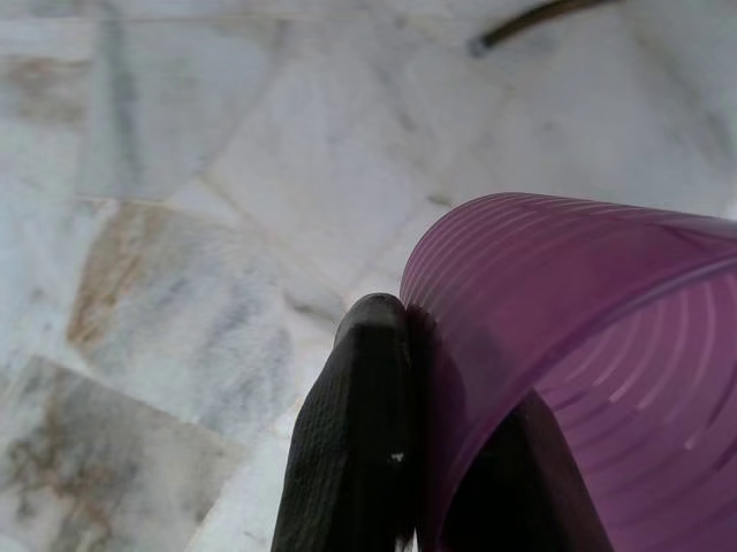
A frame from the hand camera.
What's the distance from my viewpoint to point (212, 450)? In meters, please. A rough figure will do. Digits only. 0.77
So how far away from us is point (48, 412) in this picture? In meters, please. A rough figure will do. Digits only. 0.85
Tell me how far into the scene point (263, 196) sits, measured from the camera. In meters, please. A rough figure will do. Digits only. 0.78
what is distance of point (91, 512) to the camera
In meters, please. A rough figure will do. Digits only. 0.83
